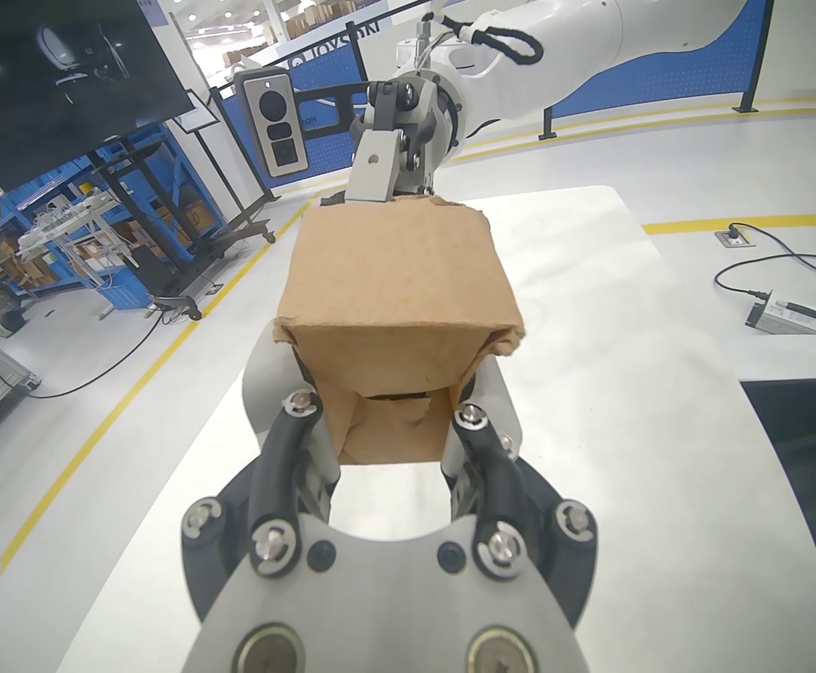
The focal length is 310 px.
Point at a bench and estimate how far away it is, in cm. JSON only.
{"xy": [605, 383], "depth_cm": 30.7}
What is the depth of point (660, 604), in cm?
18.2
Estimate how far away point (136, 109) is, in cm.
174.0
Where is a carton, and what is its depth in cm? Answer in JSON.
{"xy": [396, 281], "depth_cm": 8.4}
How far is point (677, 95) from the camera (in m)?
2.077
